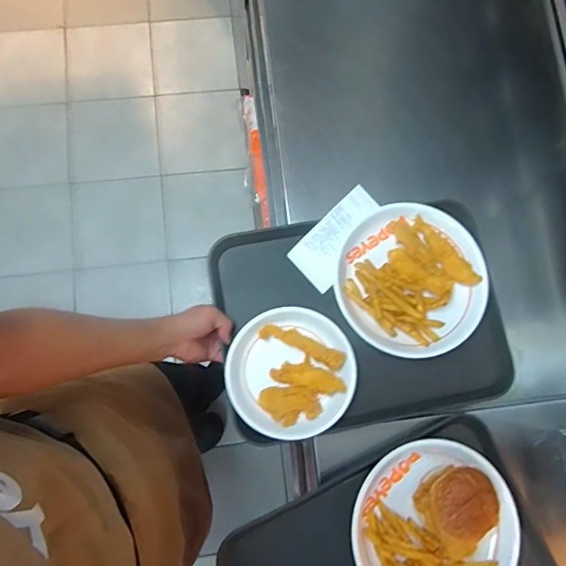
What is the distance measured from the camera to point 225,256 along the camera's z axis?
2.261 feet

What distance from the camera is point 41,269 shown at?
151.0cm

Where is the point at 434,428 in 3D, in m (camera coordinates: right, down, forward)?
(0.211, 0.202, 0.650)

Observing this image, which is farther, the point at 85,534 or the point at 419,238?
the point at 419,238

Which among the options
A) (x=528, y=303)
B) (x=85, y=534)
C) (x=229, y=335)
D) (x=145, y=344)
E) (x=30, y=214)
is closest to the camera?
(x=85, y=534)

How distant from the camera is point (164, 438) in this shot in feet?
2.19

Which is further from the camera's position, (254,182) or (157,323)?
(254,182)

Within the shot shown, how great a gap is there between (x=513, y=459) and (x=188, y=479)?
1.576ft

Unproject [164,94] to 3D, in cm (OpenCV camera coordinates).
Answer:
(-40.4, -64.1, 158.6)

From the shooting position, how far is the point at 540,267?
0.86 metres

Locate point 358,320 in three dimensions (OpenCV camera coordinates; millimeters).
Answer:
(107, 54, 665)

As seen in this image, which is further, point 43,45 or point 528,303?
point 43,45

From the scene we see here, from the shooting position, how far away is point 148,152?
5.047ft

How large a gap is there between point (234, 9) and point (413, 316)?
1451mm

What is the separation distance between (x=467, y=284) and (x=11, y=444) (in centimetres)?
59.4

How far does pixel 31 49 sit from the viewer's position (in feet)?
5.11

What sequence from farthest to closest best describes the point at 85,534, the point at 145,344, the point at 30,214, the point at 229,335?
the point at 30,214 → the point at 229,335 → the point at 145,344 → the point at 85,534

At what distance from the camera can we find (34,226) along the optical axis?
152.0cm

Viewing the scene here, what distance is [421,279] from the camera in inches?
26.25

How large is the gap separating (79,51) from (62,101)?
0.20 m

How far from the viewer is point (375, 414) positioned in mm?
649

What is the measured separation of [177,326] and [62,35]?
1.47 m

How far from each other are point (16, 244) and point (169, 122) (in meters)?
0.64
